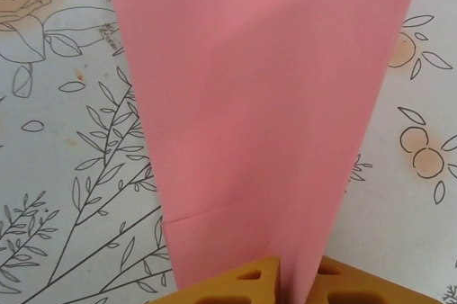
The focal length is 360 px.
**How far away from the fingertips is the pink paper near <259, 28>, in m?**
Distance is 0.071 m.

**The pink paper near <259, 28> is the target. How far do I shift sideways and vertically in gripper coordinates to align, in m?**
Move the gripper 0.009 m to the left and 0.056 m up.

